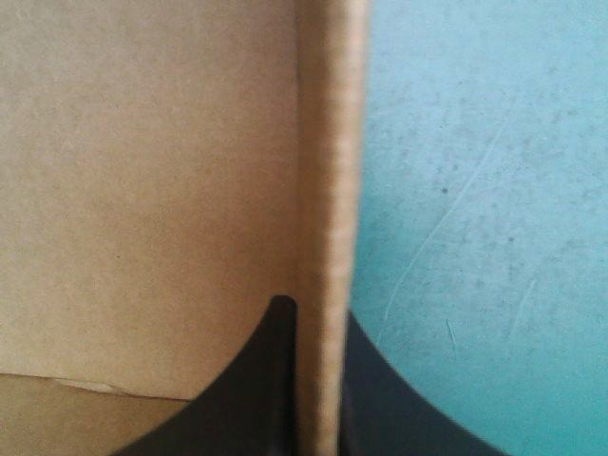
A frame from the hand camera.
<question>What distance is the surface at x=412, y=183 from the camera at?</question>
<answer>I'd estimate 17.7 cm.</answer>
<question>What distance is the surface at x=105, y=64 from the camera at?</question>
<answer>I'd estimate 17.0 cm.</answer>
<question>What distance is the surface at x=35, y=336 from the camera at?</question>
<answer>I'd estimate 19.5 cm.</answer>
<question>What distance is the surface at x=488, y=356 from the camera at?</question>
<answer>I'd estimate 18.4 cm.</answer>
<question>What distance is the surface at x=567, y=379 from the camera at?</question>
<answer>I'd estimate 18.3 cm.</answer>
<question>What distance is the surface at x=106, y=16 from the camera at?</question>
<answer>I'd estimate 16.4 cm.</answer>
